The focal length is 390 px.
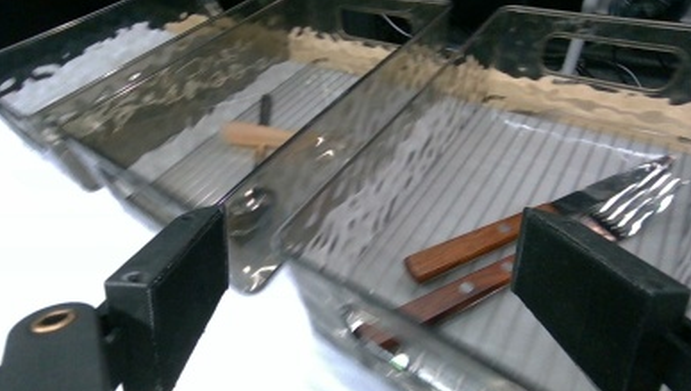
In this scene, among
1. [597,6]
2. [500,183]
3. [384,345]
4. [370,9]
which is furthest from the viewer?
[597,6]

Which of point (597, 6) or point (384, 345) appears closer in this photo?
point (384, 345)

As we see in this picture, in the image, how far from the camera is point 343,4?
0.363m

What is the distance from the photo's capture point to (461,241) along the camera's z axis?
0.228 metres

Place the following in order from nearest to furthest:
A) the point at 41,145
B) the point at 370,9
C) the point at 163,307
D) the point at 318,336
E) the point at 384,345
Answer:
the point at 163,307 → the point at 384,345 → the point at 318,336 → the point at 41,145 → the point at 370,9

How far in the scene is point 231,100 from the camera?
13.97 inches

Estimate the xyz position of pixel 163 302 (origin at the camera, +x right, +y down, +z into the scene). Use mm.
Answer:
(-31, 18, 65)

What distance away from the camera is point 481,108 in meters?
0.329

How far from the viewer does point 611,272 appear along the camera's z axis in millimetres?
70

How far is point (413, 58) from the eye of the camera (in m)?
0.284

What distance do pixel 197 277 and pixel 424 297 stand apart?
0.146 m

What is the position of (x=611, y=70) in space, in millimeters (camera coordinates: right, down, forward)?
(1004, -473, 1495)

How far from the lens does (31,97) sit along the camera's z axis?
1.215 feet

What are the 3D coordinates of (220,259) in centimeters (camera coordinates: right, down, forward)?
(-2.9, 1.5, 9.0)

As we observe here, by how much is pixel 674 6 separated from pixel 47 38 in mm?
1009

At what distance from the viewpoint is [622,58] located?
1490 millimetres

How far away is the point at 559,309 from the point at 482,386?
0.055 meters

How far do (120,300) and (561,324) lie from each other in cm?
8.6

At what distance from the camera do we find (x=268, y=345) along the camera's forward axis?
0.207 m

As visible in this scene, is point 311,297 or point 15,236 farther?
point 15,236

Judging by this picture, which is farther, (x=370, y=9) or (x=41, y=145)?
(x=370, y=9)

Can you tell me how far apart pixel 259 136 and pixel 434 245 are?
0.164 metres

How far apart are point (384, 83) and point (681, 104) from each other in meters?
0.197
